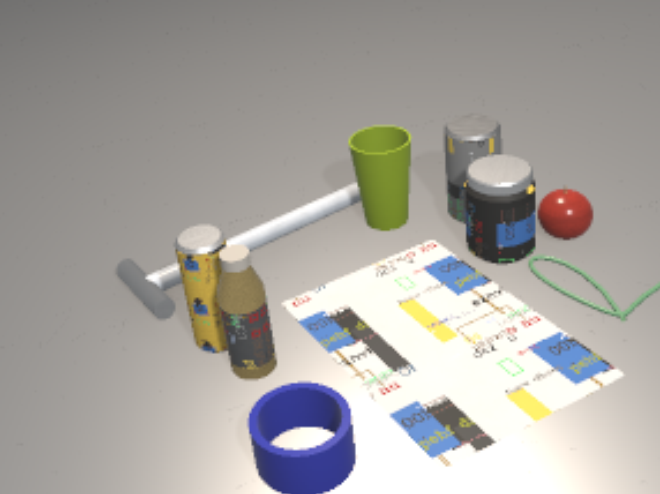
Operator: The jar at [499, 208] — depth in centimeters?
Robot: 103.6 cm
Operator: Estimate how far from the lens the can at [201, 282] is. I need it in centimeters.
Robot: 93.9 cm
Operator: Check if the bottle at [245, 315] is closer to camera than the surface at [158, 255]. Answer yes or no.
Robot: Yes
Operator: For my depth test, please say which of the surface at [218, 15] and the surface at [430, 185] is the farther object.
Robot: The surface at [218, 15]
